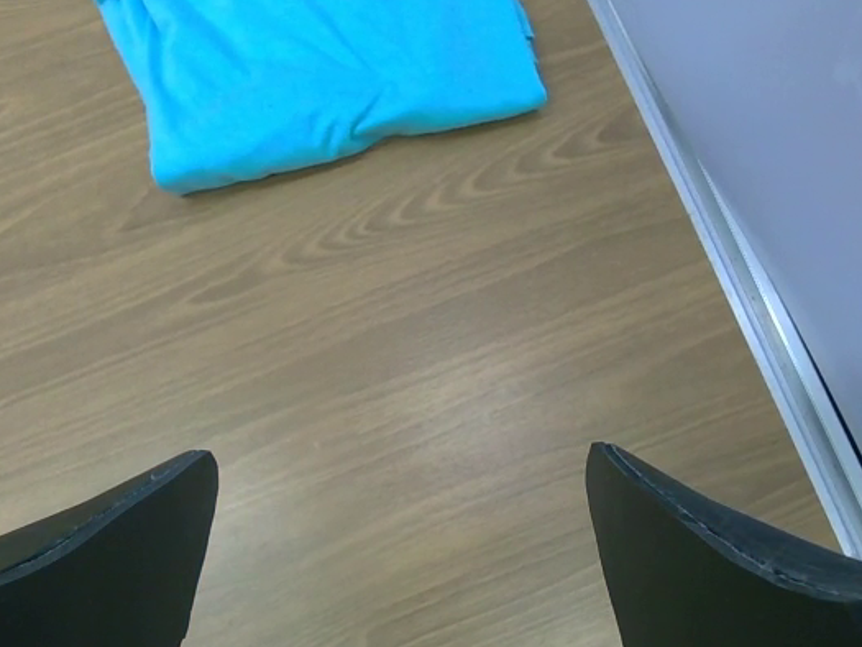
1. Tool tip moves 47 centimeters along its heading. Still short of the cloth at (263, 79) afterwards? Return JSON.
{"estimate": false}
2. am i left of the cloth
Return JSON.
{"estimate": false}
